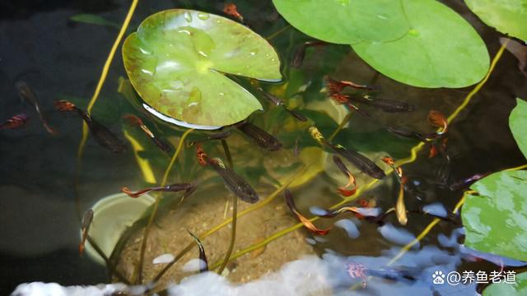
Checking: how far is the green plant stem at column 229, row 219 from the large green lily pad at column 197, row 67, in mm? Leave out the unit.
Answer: 90
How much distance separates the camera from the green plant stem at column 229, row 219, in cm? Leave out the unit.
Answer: 43.4
